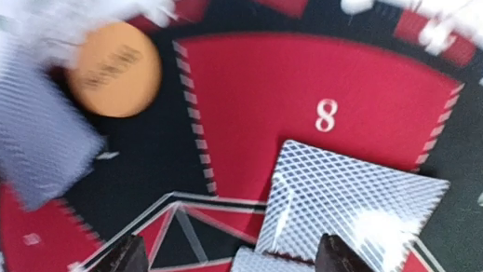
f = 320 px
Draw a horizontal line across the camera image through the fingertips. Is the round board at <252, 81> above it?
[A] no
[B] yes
[B] yes
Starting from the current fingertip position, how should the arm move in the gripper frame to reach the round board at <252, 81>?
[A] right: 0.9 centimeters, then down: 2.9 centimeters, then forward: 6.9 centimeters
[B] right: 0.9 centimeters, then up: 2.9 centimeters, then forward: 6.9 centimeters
[B] right: 0.9 centimeters, then up: 2.9 centimeters, then forward: 6.9 centimeters
